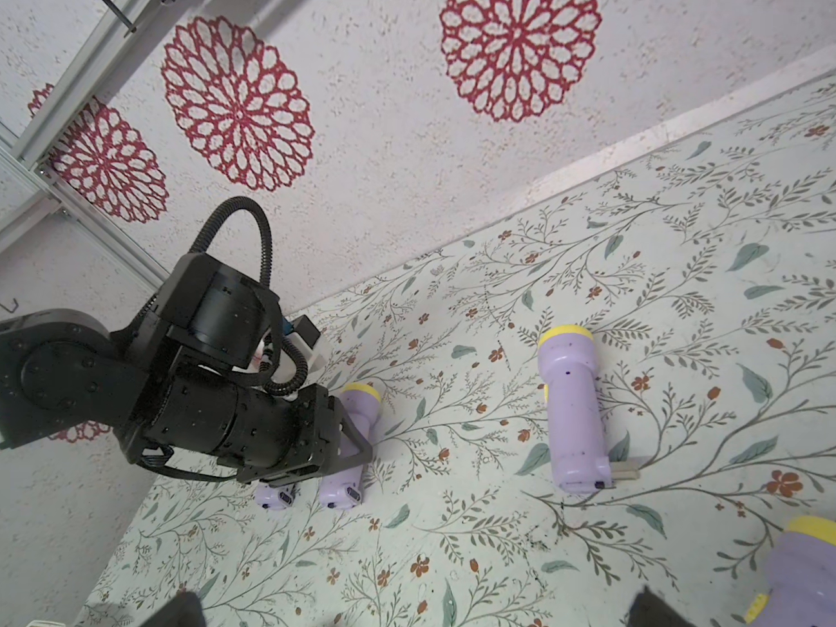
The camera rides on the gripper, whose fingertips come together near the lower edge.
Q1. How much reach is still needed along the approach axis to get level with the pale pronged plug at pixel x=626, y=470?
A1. 0.168 m

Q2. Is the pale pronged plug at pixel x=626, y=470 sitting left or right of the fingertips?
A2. right

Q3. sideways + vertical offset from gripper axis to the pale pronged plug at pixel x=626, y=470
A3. right 0.136 m, then down 0.092 m

